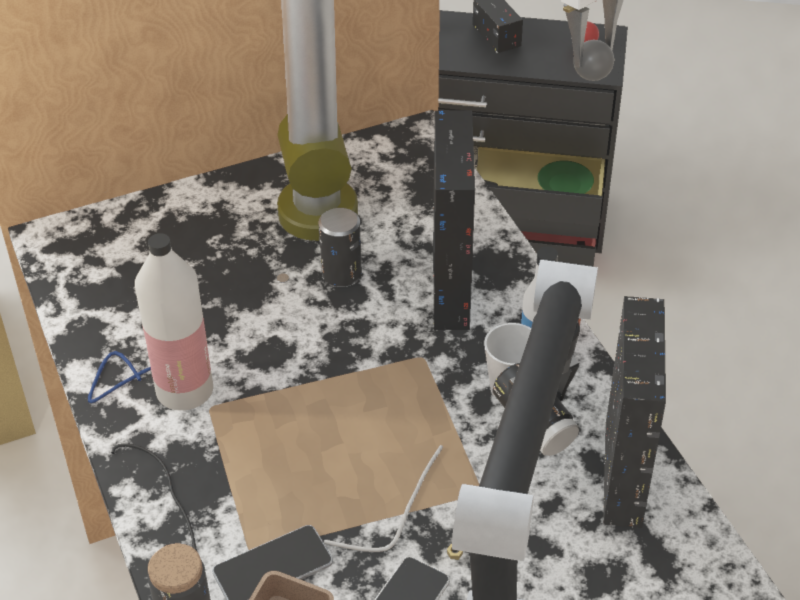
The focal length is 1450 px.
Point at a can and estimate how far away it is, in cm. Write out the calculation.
Position in the image: (340, 247)
Opposite edges: (338, 208), (341, 286)
Span in the image = sqrt((341 - 338)^2 + (286 - 208)^2) = 78 px
Real span: about 13.1 cm
Depth = focal length * real span / span in the image = 1450 * 13.1 / 78 = 243.5 cm
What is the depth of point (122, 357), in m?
2.261
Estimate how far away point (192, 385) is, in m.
2.158
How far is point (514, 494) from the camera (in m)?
1.455
